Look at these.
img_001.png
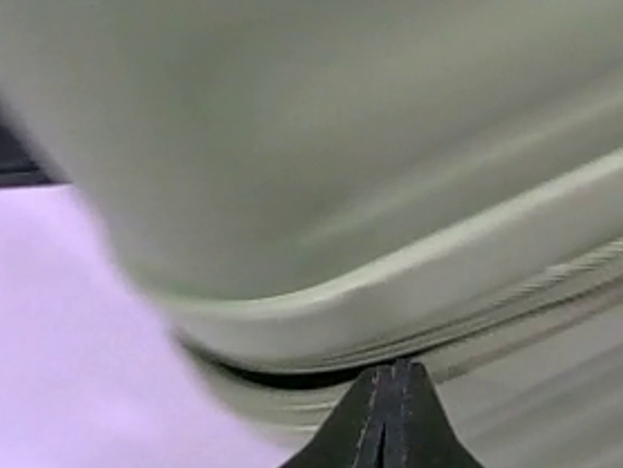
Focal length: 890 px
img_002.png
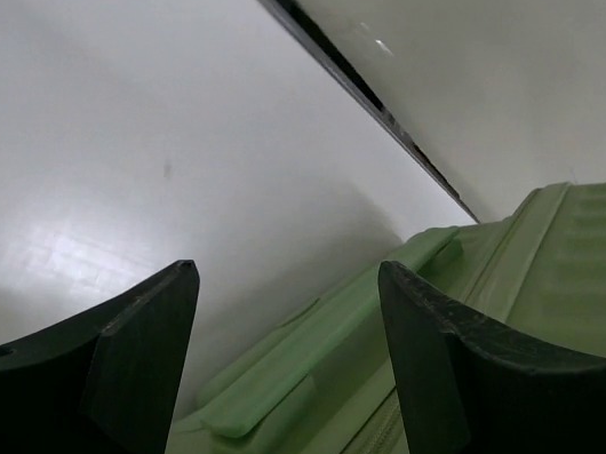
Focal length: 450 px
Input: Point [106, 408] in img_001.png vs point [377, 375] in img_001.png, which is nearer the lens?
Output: Point [377, 375] in img_001.png.
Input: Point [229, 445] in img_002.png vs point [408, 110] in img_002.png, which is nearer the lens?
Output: Point [229, 445] in img_002.png.
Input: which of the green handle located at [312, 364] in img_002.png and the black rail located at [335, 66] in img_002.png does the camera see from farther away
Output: The black rail.
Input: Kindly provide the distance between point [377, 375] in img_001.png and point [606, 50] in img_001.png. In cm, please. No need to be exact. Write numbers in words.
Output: Six centimetres.
